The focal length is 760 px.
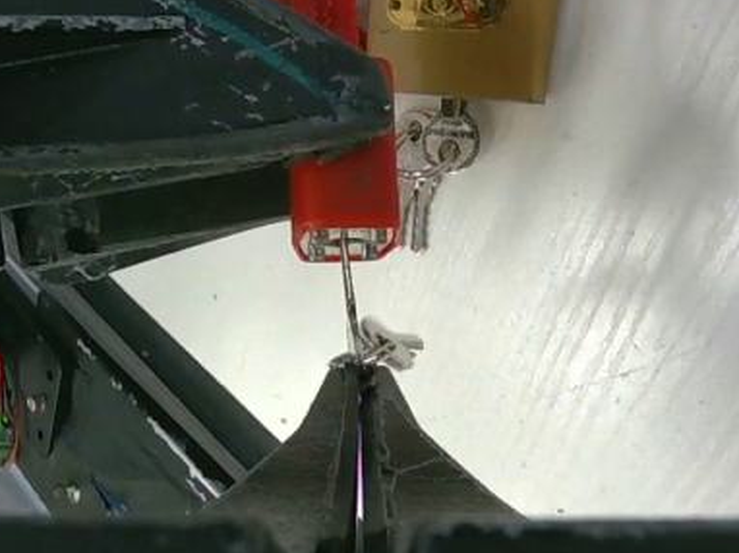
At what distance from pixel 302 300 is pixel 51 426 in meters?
0.208

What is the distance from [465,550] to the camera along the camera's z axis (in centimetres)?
3.4

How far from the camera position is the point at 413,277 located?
0.791 ft

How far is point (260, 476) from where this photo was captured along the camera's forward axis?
90 millimetres

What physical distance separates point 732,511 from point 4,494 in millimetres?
439

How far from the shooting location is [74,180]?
0.376 ft

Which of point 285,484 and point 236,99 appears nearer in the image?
point 285,484

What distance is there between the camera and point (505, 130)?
0.213 meters

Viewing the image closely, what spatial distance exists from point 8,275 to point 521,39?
348 mm

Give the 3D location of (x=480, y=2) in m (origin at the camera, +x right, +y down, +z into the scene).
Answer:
(0.029, -0.071, 0.196)

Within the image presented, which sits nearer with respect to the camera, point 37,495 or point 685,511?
point 685,511

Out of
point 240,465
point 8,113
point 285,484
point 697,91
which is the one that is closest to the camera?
point 285,484

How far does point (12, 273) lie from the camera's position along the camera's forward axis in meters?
0.429

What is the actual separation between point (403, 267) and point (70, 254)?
11.3cm

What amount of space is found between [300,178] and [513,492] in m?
0.135

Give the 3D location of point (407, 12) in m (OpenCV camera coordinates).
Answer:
(0.011, -0.073, 0.211)

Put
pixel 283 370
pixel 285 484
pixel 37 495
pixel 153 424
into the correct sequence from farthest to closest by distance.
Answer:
pixel 37 495, pixel 153 424, pixel 283 370, pixel 285 484

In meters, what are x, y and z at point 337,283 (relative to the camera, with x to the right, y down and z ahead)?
(-0.011, 0.002, 0.264)

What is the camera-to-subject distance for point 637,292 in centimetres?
19.2

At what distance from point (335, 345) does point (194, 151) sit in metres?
0.159

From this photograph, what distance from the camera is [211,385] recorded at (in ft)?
1.071

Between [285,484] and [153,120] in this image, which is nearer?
[285,484]

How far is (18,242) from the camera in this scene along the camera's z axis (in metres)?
0.157
